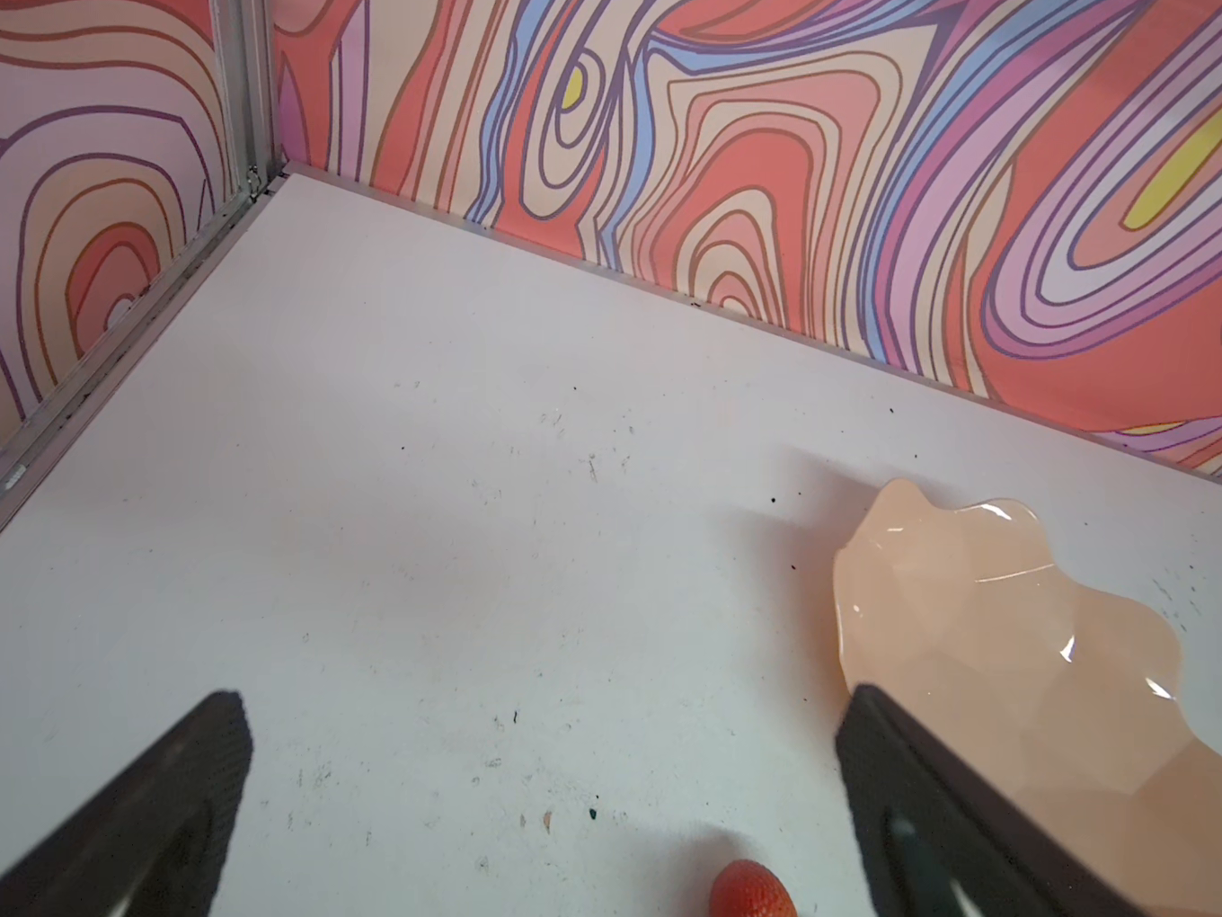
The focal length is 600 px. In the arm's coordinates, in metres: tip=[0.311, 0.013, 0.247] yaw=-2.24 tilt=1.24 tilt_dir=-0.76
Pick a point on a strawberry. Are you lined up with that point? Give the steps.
Strawberry: pixel (748, 898)
Going straight down, the gripper lands at: (381, 905)
Offset right in the picture ≈ 0.158 m
Offset up in the picture ≈ 0.001 m
Picture right, in the arm's axes = (cos(yaw), sin(yaw)) = (cos(-2.24), sin(-2.24)) = (-0.620, -0.784)
Picture up, in the arm's axes = (-sin(yaw), cos(yaw)) = (0.784, -0.620)
Move = offset right × picture right + offset up × picture up = 0.158 × (-0.620, -0.784) + 0.001 × (0.784, -0.620) = (-0.097, -0.124) m
New position = tip + move = (0.311, 0.013) + (-0.097, -0.124) = (0.214, -0.111) m
Length of the move = √((-0.097)² + (-0.124)²) = 0.157 m
Lined up (within 0.02 m)? 0.157 ≥ 0.02, so no
